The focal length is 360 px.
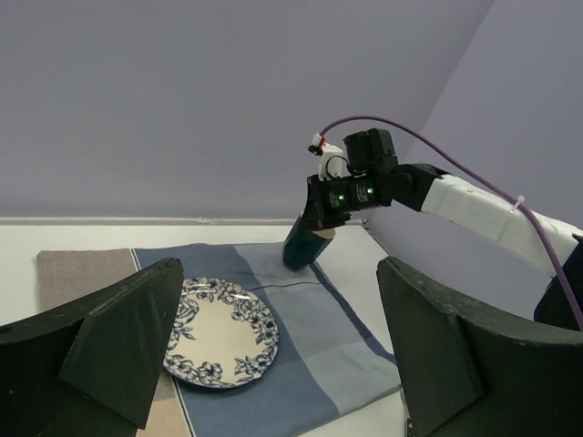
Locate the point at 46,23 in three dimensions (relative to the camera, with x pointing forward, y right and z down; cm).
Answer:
(49.8, -35.0, -28.3)

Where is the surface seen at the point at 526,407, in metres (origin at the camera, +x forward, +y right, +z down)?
(0.060, 0.039, 0.031)

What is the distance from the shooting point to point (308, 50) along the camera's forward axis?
2.297 ft

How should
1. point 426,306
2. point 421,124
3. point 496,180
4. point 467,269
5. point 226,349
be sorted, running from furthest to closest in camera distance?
1. point 421,124
2. point 467,269
3. point 496,180
4. point 226,349
5. point 426,306

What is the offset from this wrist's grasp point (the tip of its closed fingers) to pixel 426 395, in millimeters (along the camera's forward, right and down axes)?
(-51, 43, 32)

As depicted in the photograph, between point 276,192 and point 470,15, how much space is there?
618 mm

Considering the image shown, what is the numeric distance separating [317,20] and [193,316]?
1.913 ft

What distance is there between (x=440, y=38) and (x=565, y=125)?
0.332m

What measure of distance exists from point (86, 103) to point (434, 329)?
25.92 inches

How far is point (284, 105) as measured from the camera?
75.3cm

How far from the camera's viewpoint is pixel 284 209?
943 millimetres

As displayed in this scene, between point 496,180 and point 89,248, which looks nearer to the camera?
point 89,248

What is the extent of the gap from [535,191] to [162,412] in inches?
32.01

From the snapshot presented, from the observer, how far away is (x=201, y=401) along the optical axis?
47.3 cm

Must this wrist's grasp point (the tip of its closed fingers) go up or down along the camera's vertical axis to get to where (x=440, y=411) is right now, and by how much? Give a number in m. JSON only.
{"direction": "down", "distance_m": 0.031}

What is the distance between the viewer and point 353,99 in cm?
82.4

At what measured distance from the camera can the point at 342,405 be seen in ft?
1.795

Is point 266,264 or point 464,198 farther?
point 266,264

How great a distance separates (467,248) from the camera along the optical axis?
2.893 ft

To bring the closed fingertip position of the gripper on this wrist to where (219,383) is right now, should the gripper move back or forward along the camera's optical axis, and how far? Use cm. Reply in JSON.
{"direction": "forward", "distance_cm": 34.4}

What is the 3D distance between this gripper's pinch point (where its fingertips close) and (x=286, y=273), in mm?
616

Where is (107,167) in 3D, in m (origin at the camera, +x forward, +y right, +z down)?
(0.661, -0.349, -0.106)

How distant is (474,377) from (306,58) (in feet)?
2.400

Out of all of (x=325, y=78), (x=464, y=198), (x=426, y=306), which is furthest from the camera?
(x=325, y=78)

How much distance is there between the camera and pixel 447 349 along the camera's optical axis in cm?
8.5

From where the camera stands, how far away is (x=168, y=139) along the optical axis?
682 mm

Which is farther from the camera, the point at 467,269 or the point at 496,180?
the point at 467,269
